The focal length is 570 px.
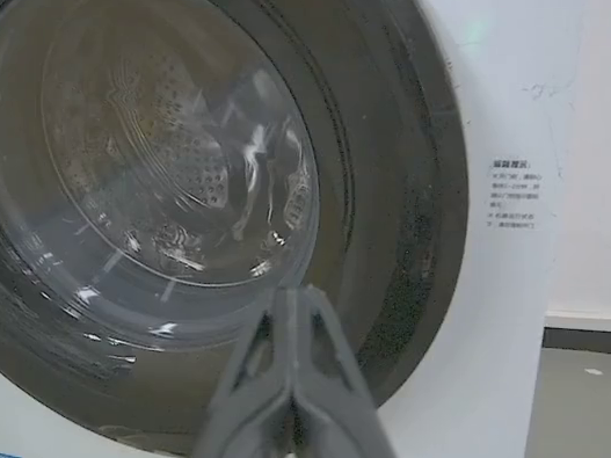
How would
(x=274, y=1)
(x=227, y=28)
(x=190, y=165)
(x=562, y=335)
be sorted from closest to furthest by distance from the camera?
(x=274, y=1) < (x=227, y=28) < (x=190, y=165) < (x=562, y=335)

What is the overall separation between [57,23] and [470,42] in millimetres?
296

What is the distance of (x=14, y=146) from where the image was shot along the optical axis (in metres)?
0.493

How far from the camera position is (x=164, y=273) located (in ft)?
1.732

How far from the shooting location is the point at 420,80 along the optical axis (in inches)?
12.52

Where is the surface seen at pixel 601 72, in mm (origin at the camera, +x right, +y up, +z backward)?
(392, 207, -784)

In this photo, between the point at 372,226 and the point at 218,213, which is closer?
the point at 372,226

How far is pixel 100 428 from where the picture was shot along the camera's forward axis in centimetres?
50.4

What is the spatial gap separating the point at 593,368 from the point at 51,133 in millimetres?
878

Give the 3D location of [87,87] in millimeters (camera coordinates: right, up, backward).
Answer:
(-176, 114, -462)

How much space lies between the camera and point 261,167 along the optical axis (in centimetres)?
45.5

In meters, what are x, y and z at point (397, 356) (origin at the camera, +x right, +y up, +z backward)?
(0.063, -0.089, -0.392)

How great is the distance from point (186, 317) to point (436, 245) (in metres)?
0.260

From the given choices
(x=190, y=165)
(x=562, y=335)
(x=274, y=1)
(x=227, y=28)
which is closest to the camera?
(x=274, y=1)

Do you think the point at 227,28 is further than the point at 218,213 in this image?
No

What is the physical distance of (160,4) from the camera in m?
0.400

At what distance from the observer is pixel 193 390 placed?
480 millimetres

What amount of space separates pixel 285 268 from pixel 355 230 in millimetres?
114

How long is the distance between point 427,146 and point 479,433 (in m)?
0.258

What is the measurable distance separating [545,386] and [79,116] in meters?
0.785

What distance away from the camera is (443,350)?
43.5 centimetres

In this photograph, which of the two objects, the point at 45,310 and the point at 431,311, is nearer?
the point at 431,311

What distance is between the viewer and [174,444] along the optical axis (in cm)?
49.2
